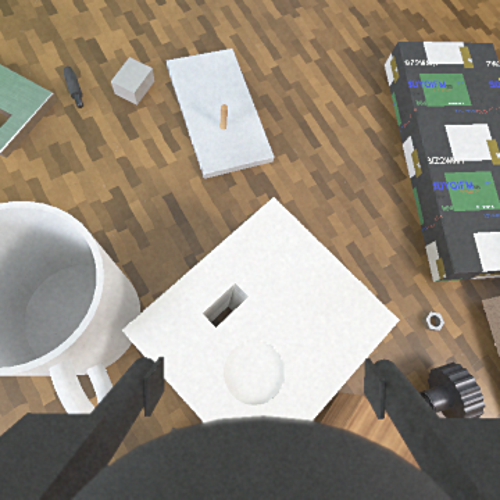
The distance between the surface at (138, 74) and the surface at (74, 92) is 53 millimetres.
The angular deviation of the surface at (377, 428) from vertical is 90 degrees.
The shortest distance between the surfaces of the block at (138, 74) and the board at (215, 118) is 14 millimetres.
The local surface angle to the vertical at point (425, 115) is 89 degrees.
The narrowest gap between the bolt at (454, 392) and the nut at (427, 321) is 25 millimetres.
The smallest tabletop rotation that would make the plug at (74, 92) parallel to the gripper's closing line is 67 degrees.
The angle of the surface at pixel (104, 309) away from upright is 0 degrees.
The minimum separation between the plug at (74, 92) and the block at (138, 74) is 25 millimetres.
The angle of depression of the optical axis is 72 degrees.
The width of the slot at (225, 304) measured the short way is 11 millimetres.
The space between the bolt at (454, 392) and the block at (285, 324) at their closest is 48 millimetres.
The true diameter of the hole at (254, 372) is 32 millimetres.
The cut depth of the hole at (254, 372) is 3 millimetres.
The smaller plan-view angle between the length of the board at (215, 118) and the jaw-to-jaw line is 70 degrees.
